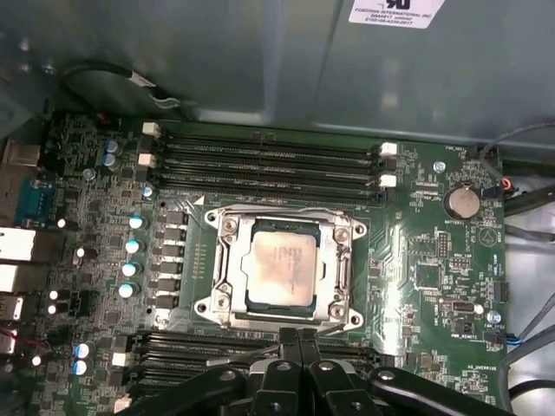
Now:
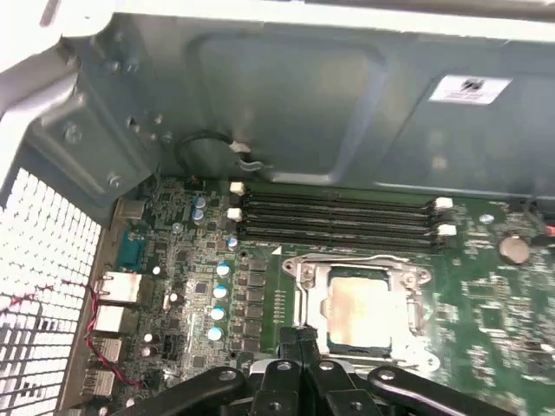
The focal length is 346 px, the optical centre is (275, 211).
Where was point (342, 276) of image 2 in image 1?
[268, 230]
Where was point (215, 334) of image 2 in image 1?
[126, 291]
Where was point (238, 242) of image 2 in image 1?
[154, 191]
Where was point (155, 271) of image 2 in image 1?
[60, 224]
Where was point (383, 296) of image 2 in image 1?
[311, 252]
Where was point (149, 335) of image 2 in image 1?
[54, 292]
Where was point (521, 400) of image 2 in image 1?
[443, 357]
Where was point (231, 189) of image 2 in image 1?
[144, 130]
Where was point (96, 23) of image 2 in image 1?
out of view
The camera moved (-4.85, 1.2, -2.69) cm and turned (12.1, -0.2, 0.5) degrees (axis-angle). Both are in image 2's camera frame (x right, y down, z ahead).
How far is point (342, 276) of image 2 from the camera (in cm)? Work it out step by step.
Match in image 1: (268, 230)
Lens distortion: small
Without the rotation = (268, 230) rotated by (-12.1, 0.2, -0.5) degrees = (269, 305)
Parallax in x = 269 - 342 = -73 px
Pixels from centre = 269 - 275 = -6 px
Depth = (focal length * move right - pixels from centre * move ahead) / parallax = (346 * (-4.85) - (-6) * (-2.69)) / (-73) = (-1678.1 - 16.14) / (-73) = -1694.24 / (-73) = 23.2 cm
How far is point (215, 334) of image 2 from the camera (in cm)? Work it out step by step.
Match in image 1: (126, 291)
Lens distortion: small
Without the rotation = (126, 291) rotated by (-12.1, 0.2, -0.5) degrees = (117, 374)
Parallax in x = 117 - 215 = -98 px
Pixels from centre = 117 - 275 = -158 px
Depth = (focal length * move right - pixels from centre * move ahead) / parallax = (346 * (-4.85) - (-158) * (-2.69)) / (-98) = (-1678.1 - 425.02) / (-98) = -2103.12 / (-98) = 21.5 cm
